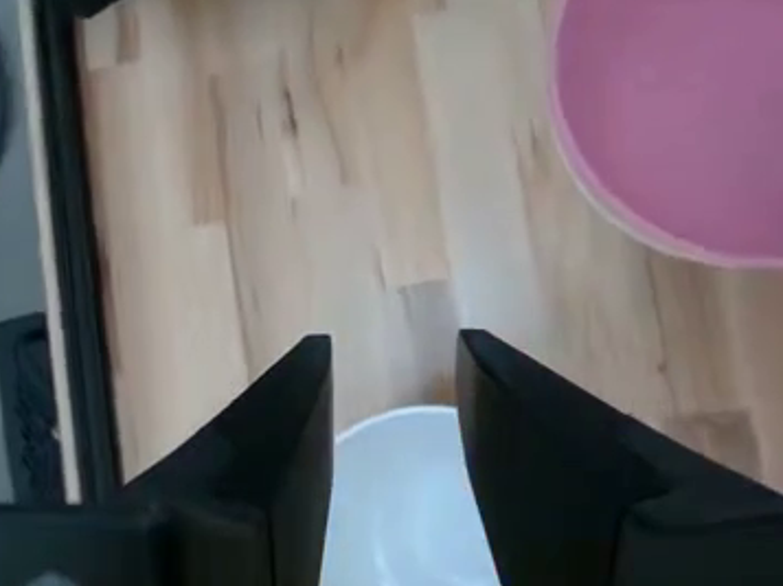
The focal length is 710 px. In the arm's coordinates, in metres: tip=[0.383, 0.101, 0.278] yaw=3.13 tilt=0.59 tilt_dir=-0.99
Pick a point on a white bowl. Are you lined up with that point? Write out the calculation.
White bowl: at (395, 497)
Spot straight below the gripper: (537, 343)
Offset right in the image ≈ -0.072 m
Offset up in the image ≈ -0.079 m
Image right, in the arm's axes = (cos(yaw), sin(yaw)) = (cos(3.13), sin(3.13)) = (-1.000, 0.012)
Image up, in the arm's axes = (-sin(yaw), cos(yaw)) = (-0.012, -1.000)
Move = offset right × image right + offset up × image up = -0.072 × (-1.000, 0.012) + (-0.079) × (-0.012, -1.000) = (0.073, 0.078) m
New position = tip + move = (0.383, 0.101) + (0.073, 0.078) = (0.456, 0.179) m
Distance to move = √(0.073² + 0.078²) = 0.107 m
Lined up (within 0.02 m)? 0.107 ≥ 0.02, so no
